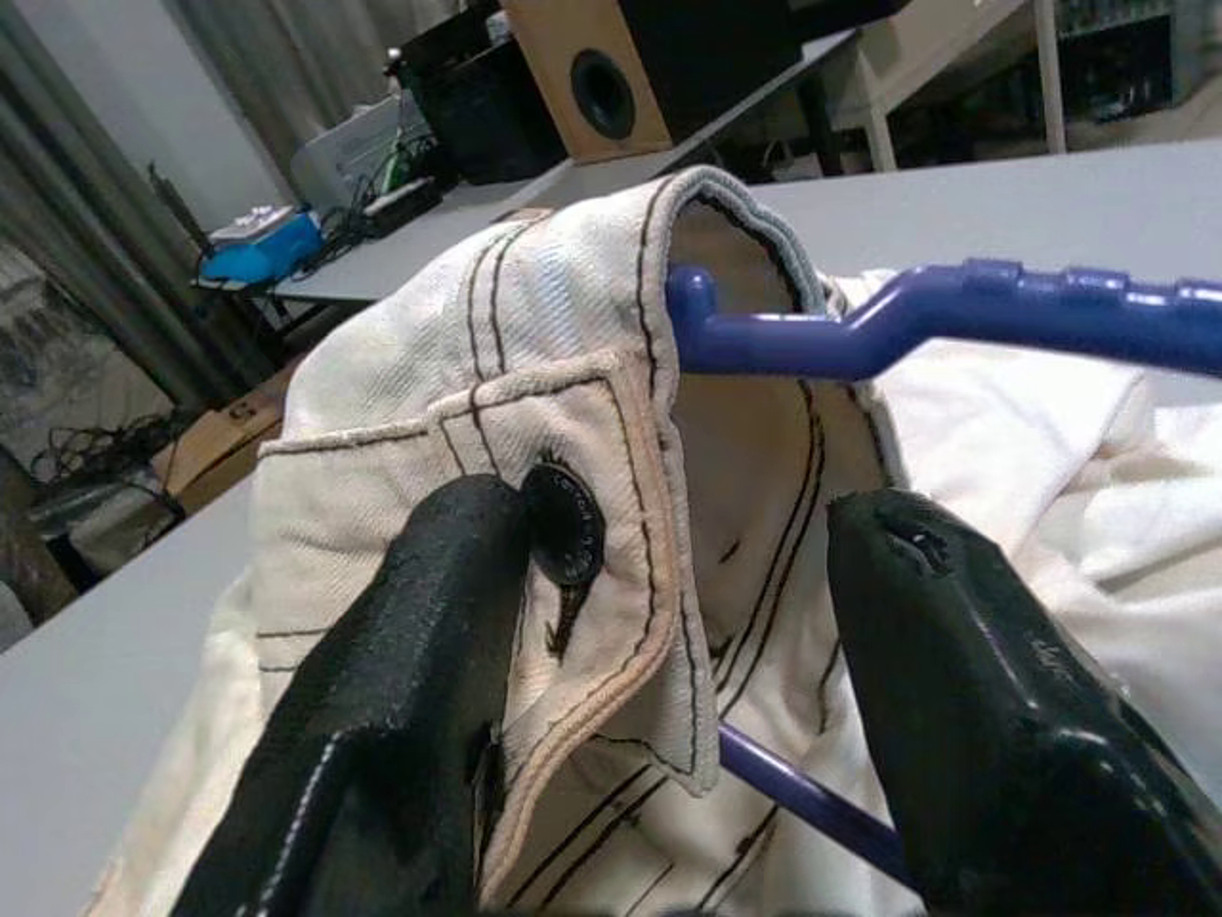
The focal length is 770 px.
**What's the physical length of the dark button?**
1.5 centimetres

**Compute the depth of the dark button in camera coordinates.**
9.6 centimetres

